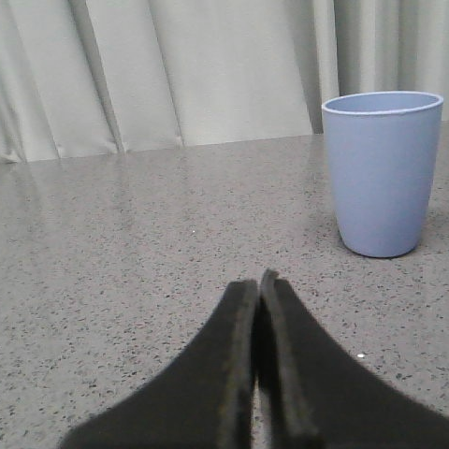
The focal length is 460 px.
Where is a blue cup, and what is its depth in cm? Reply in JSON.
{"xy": [383, 170], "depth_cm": 28.7}
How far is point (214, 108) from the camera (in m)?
0.670
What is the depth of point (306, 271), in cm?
31.5
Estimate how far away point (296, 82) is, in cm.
66.1
